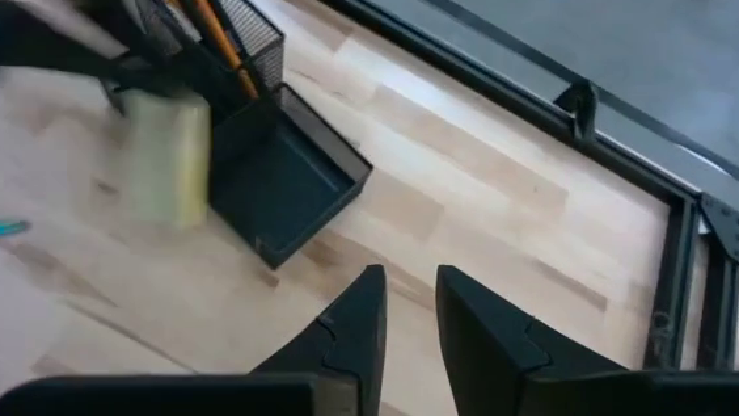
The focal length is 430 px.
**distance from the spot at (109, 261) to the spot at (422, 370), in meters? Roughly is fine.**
0.25 meters

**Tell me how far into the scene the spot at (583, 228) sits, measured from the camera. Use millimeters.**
417 millimeters

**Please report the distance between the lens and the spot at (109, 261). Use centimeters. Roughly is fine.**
32 centimeters

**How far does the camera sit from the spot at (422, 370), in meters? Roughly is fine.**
0.34 meters

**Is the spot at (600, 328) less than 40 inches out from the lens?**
yes

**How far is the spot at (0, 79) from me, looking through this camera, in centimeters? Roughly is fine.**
35 centimeters

